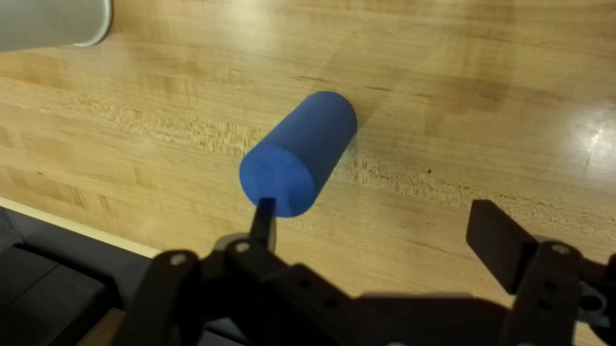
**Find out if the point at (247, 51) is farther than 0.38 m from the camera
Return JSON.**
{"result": false}

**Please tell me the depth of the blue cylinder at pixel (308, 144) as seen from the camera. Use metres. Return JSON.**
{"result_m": 0.154}

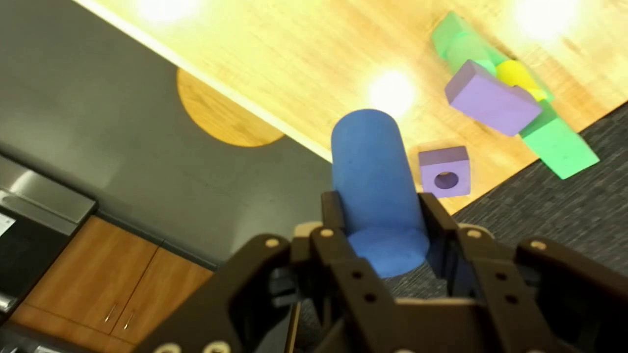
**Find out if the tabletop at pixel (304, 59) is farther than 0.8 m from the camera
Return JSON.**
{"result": false}

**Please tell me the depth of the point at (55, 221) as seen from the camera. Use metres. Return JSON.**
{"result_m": 2.035}

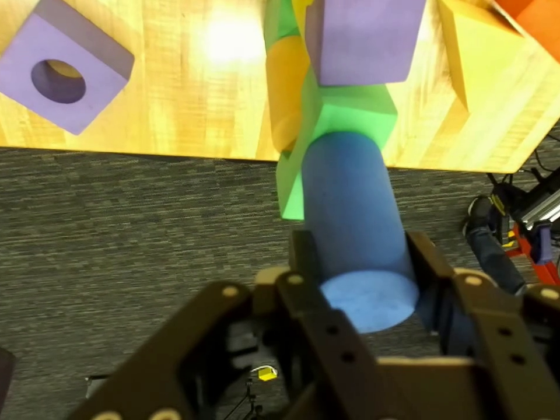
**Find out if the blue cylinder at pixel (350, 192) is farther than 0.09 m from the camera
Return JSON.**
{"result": true}

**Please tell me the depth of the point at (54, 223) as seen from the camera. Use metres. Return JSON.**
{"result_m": 2.194}

